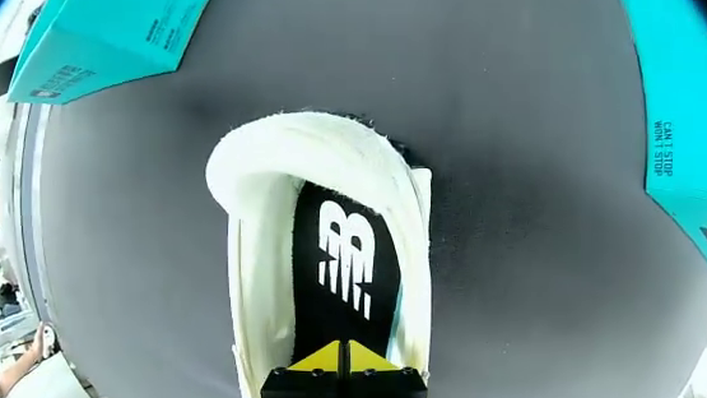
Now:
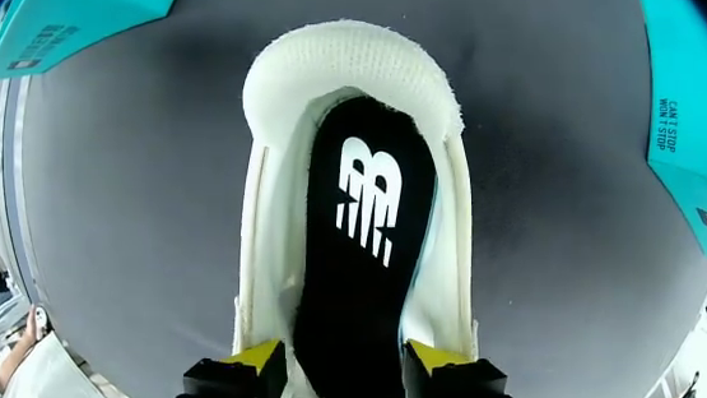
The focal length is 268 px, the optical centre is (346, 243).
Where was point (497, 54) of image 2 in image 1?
[485, 103]
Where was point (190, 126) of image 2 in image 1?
[198, 180]
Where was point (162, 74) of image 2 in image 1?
[172, 126]
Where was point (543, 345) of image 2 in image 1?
[543, 384]
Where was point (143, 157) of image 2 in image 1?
[155, 204]
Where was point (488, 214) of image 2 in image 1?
[479, 264]
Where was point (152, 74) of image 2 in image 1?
[163, 125]
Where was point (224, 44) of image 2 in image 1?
[228, 101]
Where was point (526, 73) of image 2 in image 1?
[515, 119]
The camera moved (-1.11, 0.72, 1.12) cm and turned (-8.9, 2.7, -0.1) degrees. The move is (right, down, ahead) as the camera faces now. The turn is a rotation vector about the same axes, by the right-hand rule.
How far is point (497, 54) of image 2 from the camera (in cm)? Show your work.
Match in image 1: (485, 103)
Lens distortion: too large to triangulate
Depth by eye ≈ 11.6 cm
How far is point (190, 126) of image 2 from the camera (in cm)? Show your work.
Match in image 1: (198, 180)
Lens distortion: too large to triangulate
Depth by eye ≈ 15.5 cm
